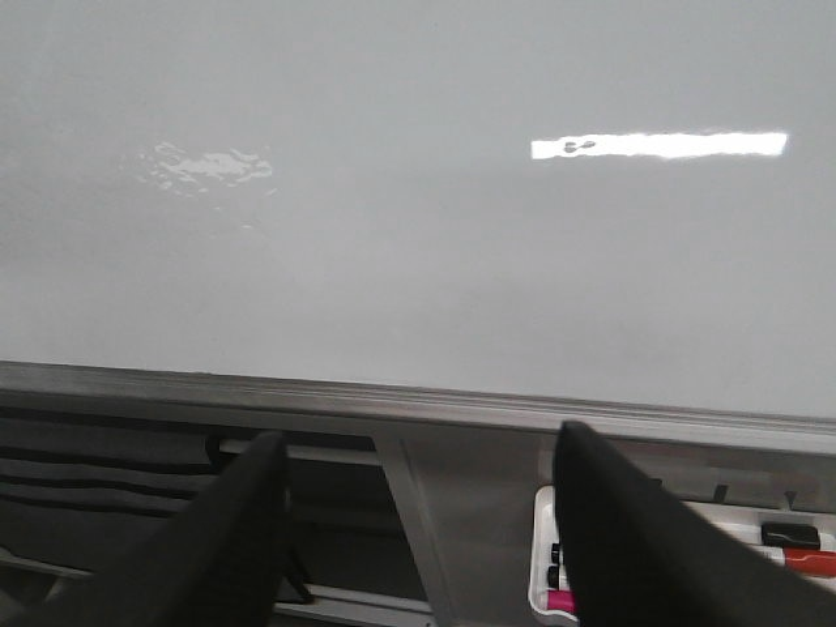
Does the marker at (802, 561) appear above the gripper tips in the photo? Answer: No.
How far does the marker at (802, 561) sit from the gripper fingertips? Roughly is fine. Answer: Approx. 15 inches.
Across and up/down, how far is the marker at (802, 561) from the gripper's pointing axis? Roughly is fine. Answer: 9 inches right / 9 inches down.
